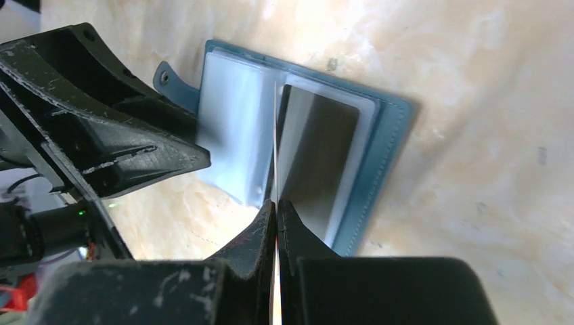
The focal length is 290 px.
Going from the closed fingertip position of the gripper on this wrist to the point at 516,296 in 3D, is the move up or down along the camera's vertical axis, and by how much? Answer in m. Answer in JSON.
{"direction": "down", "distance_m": 0.038}

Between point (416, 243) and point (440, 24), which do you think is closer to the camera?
point (440, 24)

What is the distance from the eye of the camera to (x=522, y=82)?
116 millimetres

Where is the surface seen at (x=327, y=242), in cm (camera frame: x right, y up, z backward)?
(2.3, -4.5, -17.0)

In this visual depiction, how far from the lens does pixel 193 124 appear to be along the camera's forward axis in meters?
0.21

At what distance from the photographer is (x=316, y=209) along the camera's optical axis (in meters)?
0.17

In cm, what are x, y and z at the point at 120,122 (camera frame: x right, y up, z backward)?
(-10.1, 2.5, -17.6)

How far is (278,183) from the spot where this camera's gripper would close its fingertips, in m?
0.04

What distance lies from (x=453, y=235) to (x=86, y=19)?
435 mm

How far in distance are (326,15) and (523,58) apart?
95 mm

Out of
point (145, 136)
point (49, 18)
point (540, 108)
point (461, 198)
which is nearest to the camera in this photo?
point (540, 108)

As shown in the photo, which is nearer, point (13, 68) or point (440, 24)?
point (440, 24)

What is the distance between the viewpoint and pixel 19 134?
0.554 feet

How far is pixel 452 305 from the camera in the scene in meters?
0.03

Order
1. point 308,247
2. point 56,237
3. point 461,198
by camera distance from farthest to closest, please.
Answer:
point 56,237 → point 461,198 → point 308,247

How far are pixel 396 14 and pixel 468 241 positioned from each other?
0.11m

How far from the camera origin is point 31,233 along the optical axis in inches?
14.38

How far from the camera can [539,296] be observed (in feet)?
0.41

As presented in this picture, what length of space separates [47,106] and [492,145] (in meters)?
0.23

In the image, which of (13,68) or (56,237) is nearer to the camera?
(13,68)

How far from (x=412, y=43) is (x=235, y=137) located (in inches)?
4.75

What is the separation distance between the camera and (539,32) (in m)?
0.11

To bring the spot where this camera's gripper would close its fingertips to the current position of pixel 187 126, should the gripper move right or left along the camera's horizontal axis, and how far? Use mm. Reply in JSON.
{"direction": "left", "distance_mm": 69}

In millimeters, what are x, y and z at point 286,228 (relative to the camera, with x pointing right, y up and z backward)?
(0, -22, -102)

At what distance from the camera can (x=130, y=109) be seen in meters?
0.20

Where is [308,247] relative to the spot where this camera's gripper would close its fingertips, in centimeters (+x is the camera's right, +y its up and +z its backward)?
(1.0, -0.4, 6.3)

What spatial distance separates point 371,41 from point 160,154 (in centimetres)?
14.5
